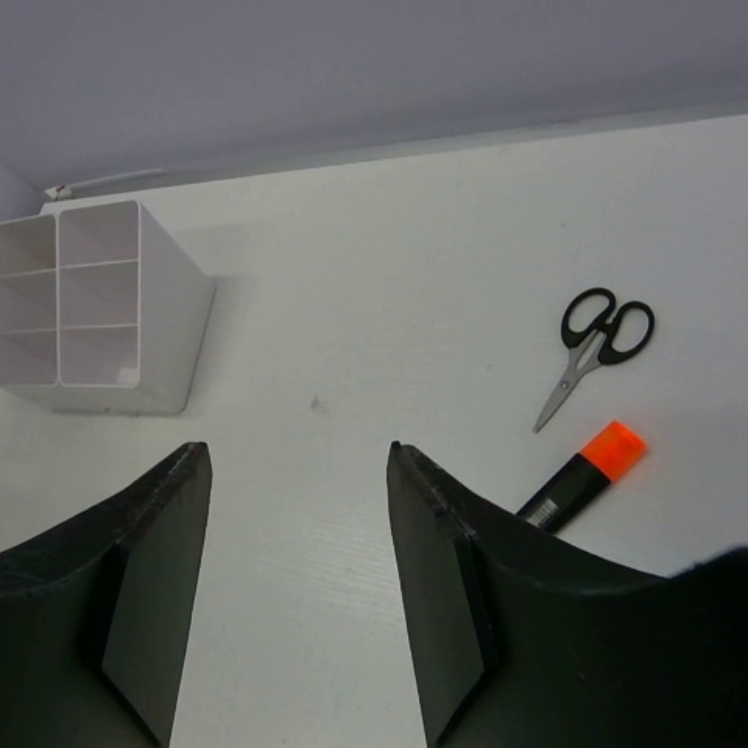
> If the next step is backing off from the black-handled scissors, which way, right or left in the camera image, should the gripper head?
Left
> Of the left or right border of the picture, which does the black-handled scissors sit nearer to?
Right
